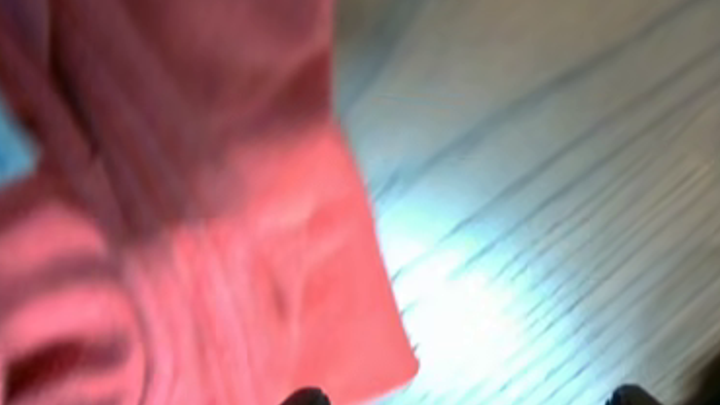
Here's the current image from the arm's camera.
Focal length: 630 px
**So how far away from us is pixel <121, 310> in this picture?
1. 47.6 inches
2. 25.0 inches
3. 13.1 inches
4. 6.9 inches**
4.

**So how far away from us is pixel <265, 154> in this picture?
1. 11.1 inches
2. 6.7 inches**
2.

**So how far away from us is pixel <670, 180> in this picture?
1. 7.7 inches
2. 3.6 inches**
1.

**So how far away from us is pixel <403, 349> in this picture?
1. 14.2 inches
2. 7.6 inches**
2.

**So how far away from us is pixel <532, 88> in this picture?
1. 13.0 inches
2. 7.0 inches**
2.

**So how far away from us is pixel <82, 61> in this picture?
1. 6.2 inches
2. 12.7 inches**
1.

